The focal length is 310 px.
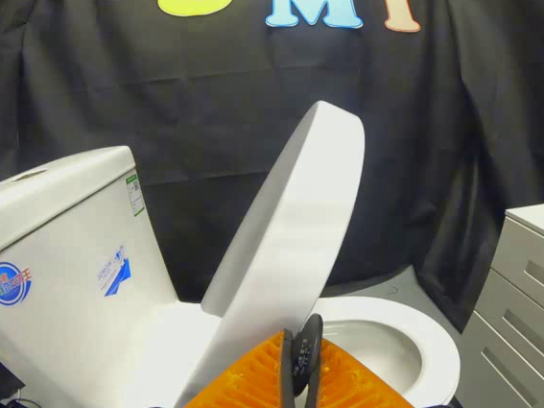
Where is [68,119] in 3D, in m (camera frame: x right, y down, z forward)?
(-0.653, -0.302, 0.814)

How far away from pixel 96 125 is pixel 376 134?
918mm

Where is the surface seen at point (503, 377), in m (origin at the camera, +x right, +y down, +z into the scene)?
(0.370, 0.333, 0.333)

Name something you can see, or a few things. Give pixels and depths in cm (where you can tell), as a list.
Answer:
- black cloth wall [219,96]: 90.4 cm
- raised toilet lid [295,231]

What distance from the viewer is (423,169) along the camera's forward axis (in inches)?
42.02

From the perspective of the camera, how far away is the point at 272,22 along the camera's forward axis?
0.886 m

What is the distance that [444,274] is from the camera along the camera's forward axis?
105.2 cm

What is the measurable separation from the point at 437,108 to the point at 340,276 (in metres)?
0.809

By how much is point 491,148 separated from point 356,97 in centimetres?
50.9

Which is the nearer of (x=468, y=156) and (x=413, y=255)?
(x=468, y=156)

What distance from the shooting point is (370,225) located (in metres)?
1.077

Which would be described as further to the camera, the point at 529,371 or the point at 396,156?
the point at 396,156

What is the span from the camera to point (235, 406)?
8.4 centimetres

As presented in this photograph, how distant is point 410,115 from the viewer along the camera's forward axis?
100.8 centimetres

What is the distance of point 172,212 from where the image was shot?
0.936 m

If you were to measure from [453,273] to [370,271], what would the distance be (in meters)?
0.329

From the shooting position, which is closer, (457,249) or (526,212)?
(526,212)

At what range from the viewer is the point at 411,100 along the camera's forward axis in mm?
997
